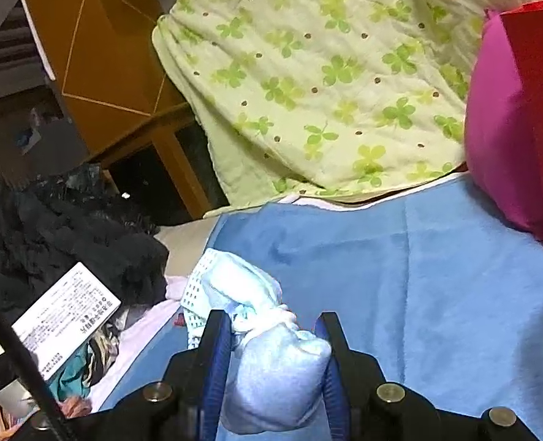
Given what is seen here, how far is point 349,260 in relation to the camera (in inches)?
27.07

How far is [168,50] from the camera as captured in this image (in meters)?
1.233

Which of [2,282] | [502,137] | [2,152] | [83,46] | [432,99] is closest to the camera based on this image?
[502,137]

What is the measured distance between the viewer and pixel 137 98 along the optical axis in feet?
3.863

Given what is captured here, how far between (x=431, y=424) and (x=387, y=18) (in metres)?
1.141

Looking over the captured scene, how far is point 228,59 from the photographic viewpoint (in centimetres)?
118.6

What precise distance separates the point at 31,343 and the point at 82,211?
35.67 inches

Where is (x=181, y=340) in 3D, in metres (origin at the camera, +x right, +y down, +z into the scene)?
(-0.176, 0.235, 0.692)

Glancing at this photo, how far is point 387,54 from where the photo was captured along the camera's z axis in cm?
100.1

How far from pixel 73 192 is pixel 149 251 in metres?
0.437

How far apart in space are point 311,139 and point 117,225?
2.027 ft

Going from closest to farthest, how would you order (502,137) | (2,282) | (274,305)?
(274,305)
(502,137)
(2,282)

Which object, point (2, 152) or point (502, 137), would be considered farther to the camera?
point (2, 152)

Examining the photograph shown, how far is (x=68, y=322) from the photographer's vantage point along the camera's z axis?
23.1cm

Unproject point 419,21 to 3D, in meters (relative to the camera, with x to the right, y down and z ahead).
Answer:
(0.426, -0.570, 0.907)

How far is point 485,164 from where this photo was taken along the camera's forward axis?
56.2 centimetres

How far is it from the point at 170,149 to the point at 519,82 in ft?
3.474

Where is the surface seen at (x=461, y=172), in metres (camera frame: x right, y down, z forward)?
(0.493, -0.125, 0.882)

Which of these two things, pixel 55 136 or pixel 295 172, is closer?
pixel 295 172

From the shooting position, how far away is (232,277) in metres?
0.137

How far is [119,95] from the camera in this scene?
118.9 cm

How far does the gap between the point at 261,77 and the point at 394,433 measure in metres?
1.206

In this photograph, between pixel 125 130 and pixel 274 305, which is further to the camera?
pixel 125 130
